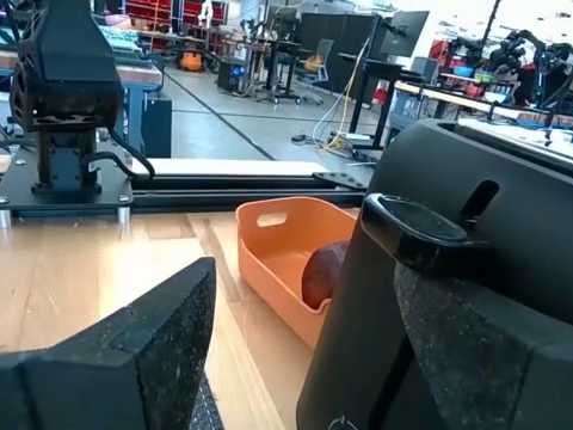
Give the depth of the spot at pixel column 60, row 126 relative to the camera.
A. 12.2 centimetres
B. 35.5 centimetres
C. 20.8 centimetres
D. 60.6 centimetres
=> B
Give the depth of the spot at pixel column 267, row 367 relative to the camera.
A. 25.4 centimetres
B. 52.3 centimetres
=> A
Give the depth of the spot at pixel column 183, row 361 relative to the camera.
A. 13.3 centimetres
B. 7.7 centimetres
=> B
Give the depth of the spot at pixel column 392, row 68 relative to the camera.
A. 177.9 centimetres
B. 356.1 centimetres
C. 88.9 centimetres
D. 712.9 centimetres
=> B
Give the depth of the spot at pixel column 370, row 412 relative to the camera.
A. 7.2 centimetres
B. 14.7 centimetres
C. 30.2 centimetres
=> B
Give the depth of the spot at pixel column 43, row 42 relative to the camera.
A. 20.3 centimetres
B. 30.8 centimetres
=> B
